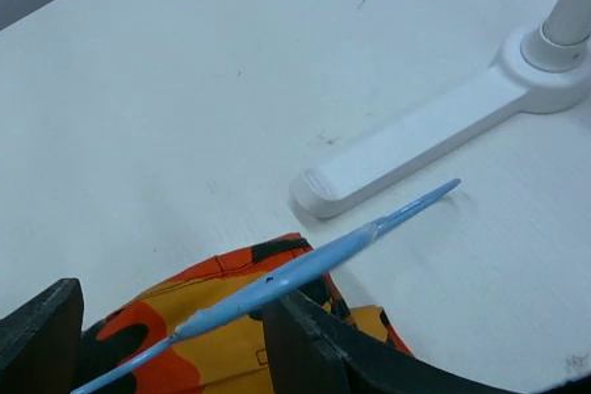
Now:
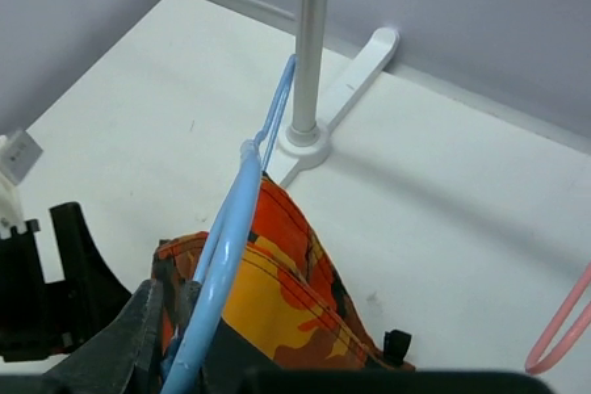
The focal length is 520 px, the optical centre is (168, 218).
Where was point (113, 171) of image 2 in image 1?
[226, 35]
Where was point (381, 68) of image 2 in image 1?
out of view
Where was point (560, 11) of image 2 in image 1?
out of view
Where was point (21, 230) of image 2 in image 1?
moved
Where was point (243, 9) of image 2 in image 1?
out of view
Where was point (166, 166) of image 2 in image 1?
[303, 48]
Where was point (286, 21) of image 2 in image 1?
out of view
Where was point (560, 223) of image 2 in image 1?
out of view
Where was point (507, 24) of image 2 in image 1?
out of view
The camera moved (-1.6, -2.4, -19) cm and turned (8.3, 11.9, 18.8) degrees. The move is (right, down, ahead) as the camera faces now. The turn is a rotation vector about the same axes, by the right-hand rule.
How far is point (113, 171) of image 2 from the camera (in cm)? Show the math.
In image 1: (226, 35)
Lens distortion: small
With the camera's turn undone = (226, 35) rotated by (-8.3, -11.9, -18.8) degrees = (71, 123)
Disparity in y = 123 - 171 = -48 px
Pixels from centre = 123 - 218 = -95 px
Depth = (focal length × move down - pixels from centre × move ahead) / disparity = (520 × (-2.4) - (-95) × (-19)) / (-48) = (-1248 - 1805) / (-48) = -3053 / (-48) = 63.6 cm
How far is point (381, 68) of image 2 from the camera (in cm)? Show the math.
In image 1: out of view, so can't triangulate
Estimated depth ≈ 61.7 cm
